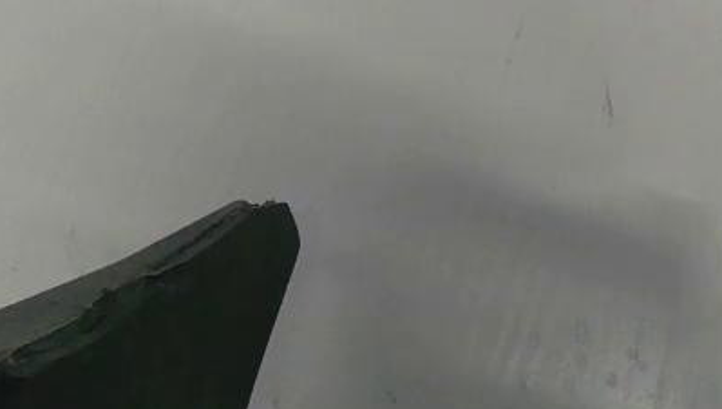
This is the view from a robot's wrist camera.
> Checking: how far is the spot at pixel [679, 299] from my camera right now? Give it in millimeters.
158 mm
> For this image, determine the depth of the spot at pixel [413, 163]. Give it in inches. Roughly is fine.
7 in
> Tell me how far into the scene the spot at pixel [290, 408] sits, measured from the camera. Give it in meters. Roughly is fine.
0.17 m
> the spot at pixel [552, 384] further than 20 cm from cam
nope
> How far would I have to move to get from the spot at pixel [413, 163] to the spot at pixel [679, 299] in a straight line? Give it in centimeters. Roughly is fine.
6 cm
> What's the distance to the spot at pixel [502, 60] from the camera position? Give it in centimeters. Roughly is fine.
18 cm
